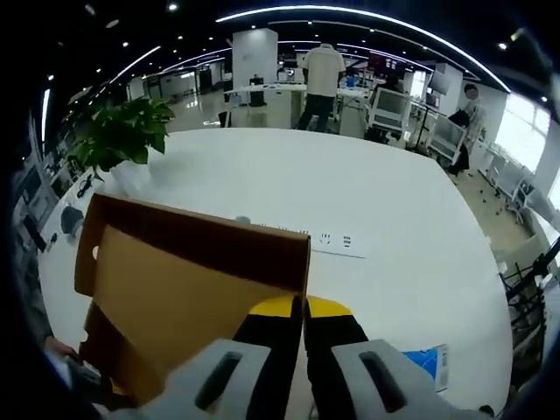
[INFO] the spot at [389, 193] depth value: 0.46 metres
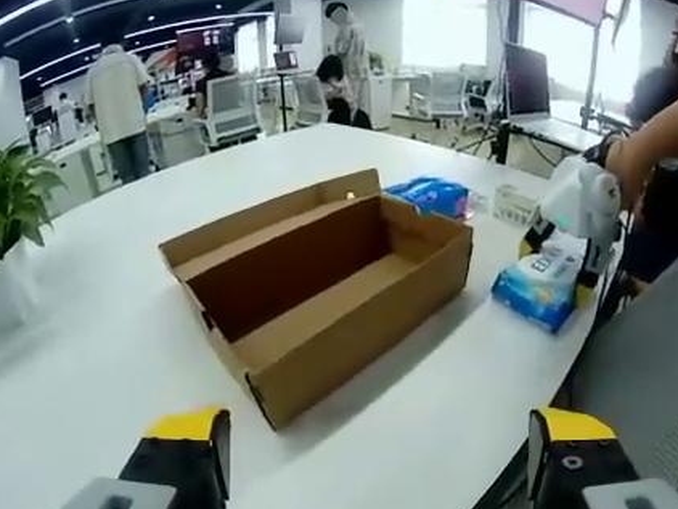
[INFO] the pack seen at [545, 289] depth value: 0.33 metres
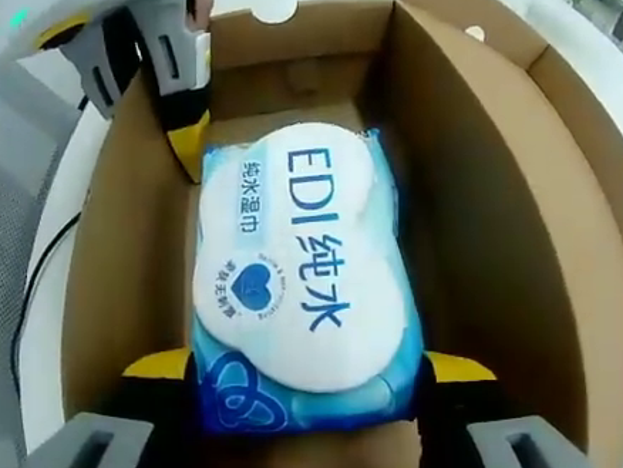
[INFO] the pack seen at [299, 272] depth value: 0.10 metres
